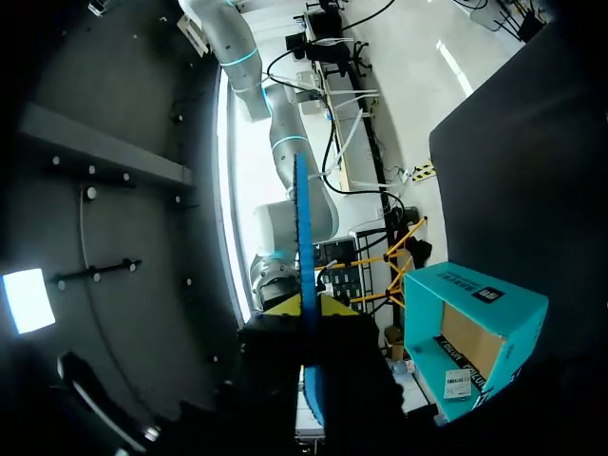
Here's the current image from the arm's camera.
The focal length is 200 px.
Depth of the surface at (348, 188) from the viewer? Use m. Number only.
2.46
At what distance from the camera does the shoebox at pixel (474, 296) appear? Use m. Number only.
0.26
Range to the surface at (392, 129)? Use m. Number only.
2.29
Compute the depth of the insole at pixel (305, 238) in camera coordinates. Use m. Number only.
0.11
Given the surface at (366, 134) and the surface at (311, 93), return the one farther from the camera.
surface at (366, 134)
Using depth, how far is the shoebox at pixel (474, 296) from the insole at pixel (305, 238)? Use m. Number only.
0.37
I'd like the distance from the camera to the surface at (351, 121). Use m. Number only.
3.04
